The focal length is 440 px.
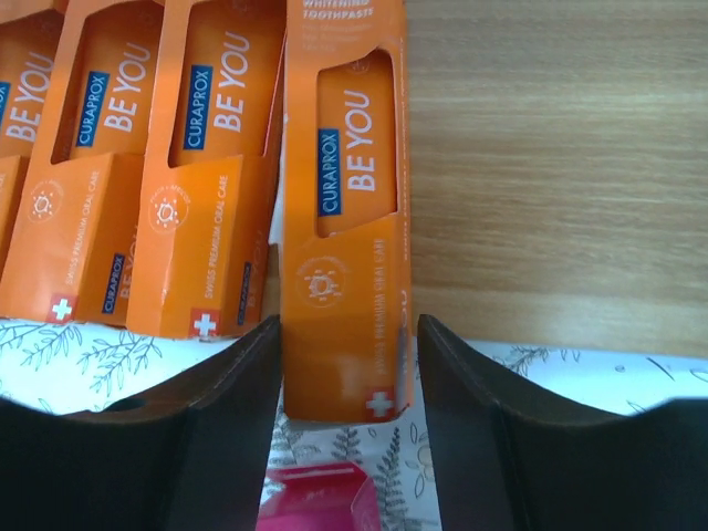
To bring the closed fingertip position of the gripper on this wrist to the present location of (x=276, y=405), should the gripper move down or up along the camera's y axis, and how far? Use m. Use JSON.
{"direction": "down", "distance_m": 0.022}

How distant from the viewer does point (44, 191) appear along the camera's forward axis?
0.155m

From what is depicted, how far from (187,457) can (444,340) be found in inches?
2.85

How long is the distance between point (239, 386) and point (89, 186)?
4.17 inches

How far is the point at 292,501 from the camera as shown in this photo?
148 mm

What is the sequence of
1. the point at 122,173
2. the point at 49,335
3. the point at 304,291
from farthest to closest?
the point at 49,335 > the point at 122,173 > the point at 304,291

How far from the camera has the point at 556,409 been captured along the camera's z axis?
71 mm

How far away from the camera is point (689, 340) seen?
0.145 metres

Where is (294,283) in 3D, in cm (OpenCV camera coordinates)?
(-1.8, 0.4, 13.2)

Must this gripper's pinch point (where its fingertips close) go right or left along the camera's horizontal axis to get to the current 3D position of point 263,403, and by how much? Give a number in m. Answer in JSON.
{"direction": "left", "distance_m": 0.023}

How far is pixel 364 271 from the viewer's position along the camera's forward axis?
0.131 metres

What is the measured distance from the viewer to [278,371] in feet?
0.446

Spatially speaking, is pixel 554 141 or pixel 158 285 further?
pixel 554 141

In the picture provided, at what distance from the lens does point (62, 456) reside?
1.68 inches

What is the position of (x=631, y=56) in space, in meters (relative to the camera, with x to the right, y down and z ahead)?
(0.104, -0.080, 0.161)

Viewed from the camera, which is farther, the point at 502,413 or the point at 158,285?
the point at 158,285

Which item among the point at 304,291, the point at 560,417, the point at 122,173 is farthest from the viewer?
the point at 122,173

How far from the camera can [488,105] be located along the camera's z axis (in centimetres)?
16.8

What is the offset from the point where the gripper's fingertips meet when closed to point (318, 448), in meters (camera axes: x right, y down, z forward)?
(-0.013, 0.052, 0.024)

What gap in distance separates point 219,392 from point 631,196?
15.2cm

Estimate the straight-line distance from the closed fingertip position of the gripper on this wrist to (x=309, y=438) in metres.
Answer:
0.058

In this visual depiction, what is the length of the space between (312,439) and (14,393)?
0.475ft

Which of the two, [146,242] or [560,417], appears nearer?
[560,417]

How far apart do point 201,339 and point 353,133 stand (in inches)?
3.24

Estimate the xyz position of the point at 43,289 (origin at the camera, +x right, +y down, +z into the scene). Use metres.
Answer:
(-0.107, 0.006, 0.148)

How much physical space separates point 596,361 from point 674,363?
2.6 centimetres

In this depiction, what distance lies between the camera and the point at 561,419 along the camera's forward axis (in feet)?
0.209
